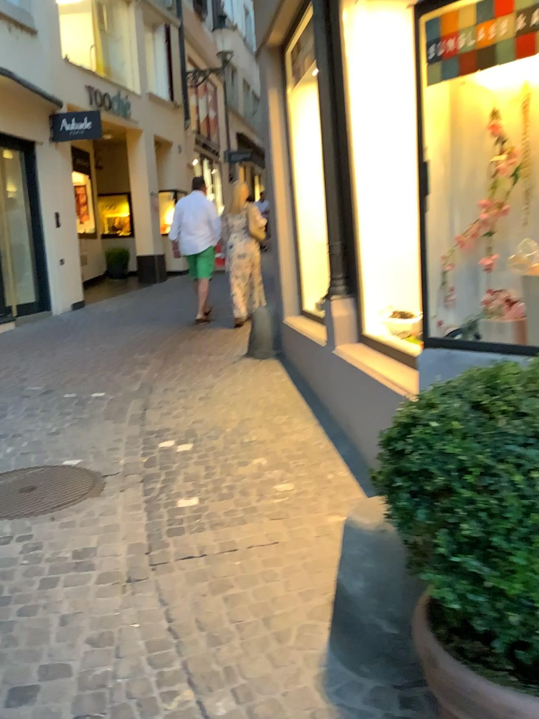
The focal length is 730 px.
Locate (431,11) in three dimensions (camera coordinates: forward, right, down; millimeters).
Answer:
(2000, 453, -971)

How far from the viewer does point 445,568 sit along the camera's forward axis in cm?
125

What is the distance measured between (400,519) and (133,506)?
7.68 ft

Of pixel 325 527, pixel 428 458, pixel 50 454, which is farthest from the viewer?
pixel 50 454

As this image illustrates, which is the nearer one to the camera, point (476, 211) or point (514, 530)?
point (514, 530)

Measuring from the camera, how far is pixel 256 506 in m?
3.40

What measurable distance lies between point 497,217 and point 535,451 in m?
1.03

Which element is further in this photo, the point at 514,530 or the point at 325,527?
the point at 325,527

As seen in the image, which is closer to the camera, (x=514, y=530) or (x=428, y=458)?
(x=514, y=530)

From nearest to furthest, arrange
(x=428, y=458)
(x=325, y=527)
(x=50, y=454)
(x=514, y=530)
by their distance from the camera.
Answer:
(x=514, y=530) → (x=428, y=458) → (x=325, y=527) → (x=50, y=454)

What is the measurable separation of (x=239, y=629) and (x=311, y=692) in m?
0.40

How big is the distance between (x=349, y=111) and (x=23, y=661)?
129 inches

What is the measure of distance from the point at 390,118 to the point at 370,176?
37 centimetres

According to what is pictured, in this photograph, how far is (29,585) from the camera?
2.77 meters

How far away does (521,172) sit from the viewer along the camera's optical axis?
78.4 inches

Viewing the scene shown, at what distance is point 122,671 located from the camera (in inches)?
87.9

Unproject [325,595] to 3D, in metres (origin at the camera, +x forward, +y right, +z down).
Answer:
(2.58, 0.20, 0.83)

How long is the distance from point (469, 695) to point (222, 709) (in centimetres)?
91

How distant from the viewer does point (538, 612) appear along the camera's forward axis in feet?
3.79

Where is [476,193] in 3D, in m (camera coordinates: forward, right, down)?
(2.12, 0.61, -0.49)

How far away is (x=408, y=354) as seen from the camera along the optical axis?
359 centimetres

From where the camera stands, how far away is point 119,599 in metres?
2.65

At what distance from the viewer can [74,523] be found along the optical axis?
3.31m
